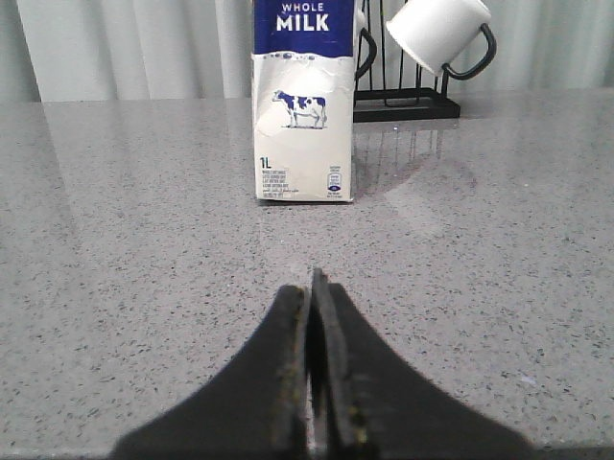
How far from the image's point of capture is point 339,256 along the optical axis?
299 mm

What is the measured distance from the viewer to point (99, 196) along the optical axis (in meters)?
0.401

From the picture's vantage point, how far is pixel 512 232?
31.9 centimetres

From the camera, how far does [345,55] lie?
12.58 inches

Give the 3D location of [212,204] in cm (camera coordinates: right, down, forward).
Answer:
(-7.7, -0.3, 37.8)

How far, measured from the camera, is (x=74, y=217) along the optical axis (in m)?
0.367

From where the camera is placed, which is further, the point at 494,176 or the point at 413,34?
the point at 413,34

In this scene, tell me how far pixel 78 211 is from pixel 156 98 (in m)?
0.439

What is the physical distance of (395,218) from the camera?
345 millimetres

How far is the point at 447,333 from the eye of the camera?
22.9cm

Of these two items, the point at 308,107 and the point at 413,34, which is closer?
the point at 308,107

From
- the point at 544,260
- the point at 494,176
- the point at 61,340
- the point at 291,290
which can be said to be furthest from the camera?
the point at 494,176

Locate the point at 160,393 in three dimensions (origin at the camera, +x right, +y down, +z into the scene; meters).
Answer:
(-0.063, 0.079, 0.201)

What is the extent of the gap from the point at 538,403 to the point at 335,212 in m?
0.197

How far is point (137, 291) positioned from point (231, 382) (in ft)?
0.714

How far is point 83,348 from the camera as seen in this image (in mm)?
229

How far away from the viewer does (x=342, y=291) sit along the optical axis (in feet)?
0.374

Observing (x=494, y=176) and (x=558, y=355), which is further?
(x=494, y=176)

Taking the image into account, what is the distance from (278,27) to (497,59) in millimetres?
559

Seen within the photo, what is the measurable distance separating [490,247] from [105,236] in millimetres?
262

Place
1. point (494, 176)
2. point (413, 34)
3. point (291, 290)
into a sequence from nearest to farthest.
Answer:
point (291, 290) → point (494, 176) → point (413, 34)

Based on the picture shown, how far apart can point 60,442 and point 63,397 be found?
0.081 ft

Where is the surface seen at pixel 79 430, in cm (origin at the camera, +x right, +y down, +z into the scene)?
(-8.9, 8.7, 18.6)
